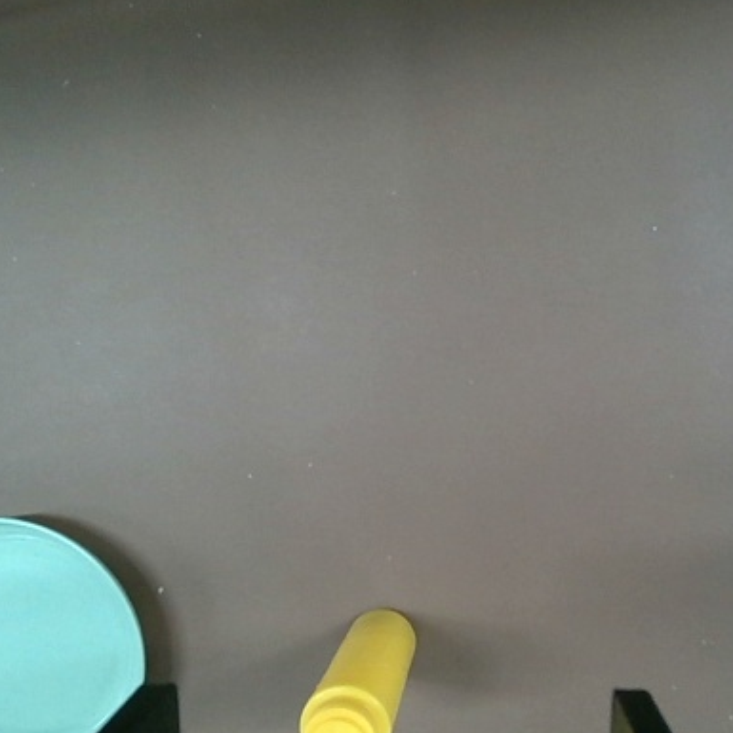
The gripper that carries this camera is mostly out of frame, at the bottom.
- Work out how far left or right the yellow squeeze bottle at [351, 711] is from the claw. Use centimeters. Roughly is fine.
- 4 centimeters left.
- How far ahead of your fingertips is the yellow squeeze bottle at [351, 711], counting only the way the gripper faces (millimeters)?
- About 195 millimeters.
